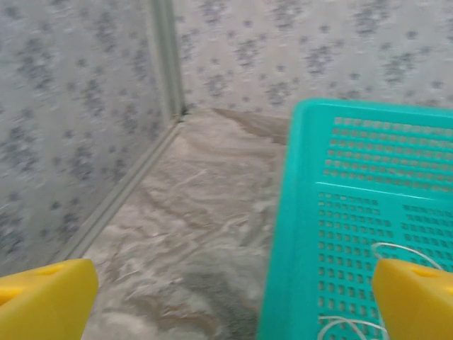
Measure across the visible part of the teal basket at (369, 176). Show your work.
Actual span ~ 21.6 cm
Edges: (354, 318), (373, 103)
Apparent span = sqrt((373 - 354)**2 + (318 - 103)**2) = 216 px
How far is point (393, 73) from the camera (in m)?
0.413
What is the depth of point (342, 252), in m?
0.282
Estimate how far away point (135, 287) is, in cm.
26.3
